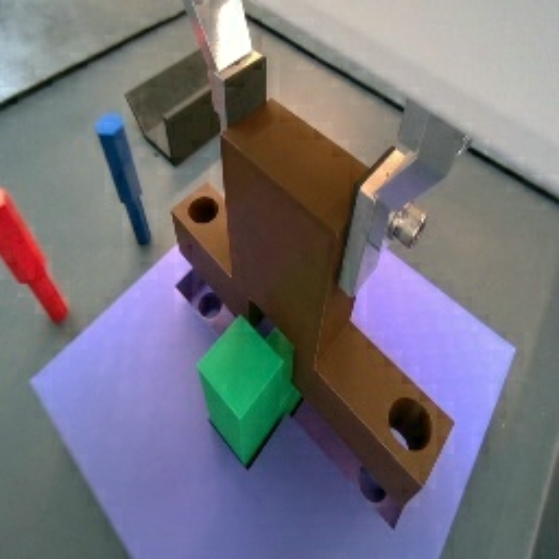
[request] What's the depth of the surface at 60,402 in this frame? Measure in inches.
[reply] 8.2 in
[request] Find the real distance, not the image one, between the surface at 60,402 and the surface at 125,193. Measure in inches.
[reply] 5.7 in
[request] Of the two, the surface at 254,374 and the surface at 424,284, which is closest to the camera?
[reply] the surface at 254,374
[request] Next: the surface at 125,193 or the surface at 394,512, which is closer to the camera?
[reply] the surface at 394,512
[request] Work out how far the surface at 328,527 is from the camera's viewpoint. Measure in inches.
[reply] 7.2 in
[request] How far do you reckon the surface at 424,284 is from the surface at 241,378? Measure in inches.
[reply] 6.5 in
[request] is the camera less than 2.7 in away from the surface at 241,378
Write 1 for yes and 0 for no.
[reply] 0
